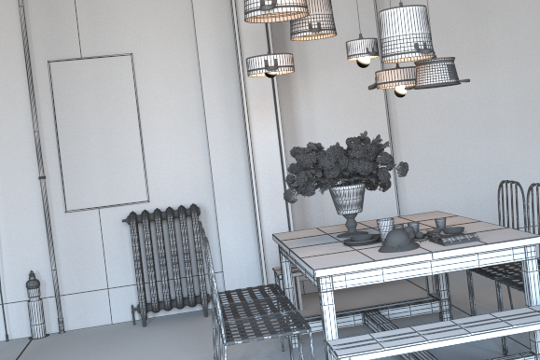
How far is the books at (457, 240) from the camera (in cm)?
453.6
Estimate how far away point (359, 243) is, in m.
4.85
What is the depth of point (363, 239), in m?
4.85
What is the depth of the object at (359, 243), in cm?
486.6
